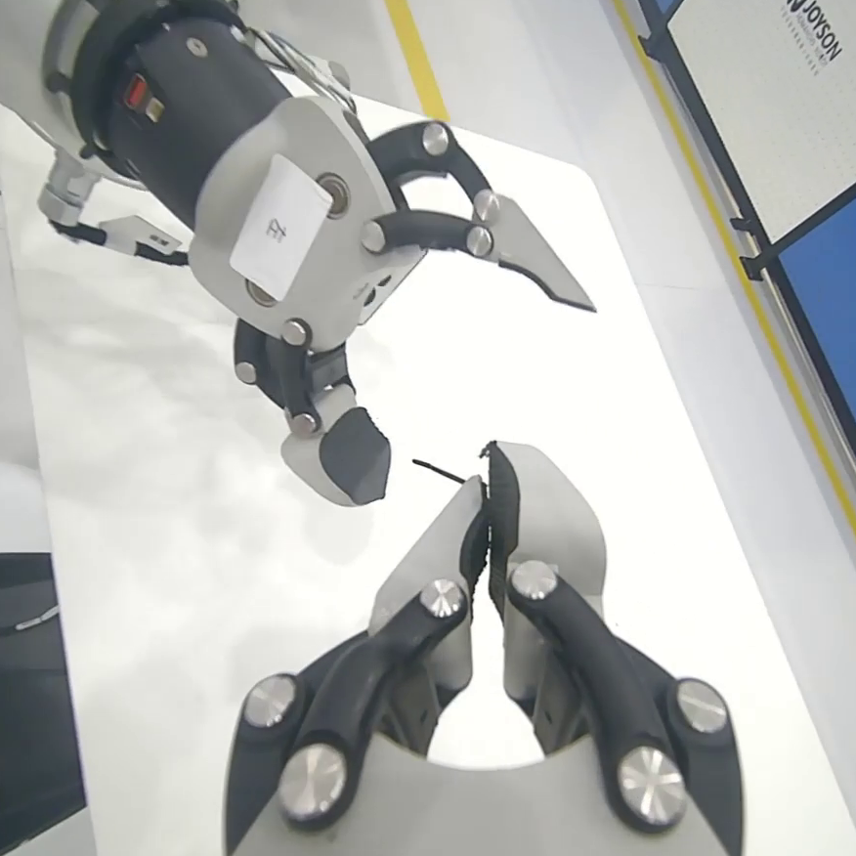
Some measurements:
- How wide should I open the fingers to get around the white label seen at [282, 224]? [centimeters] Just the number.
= 2.1
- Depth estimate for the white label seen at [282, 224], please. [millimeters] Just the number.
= 138
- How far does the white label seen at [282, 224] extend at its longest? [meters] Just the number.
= 0.038
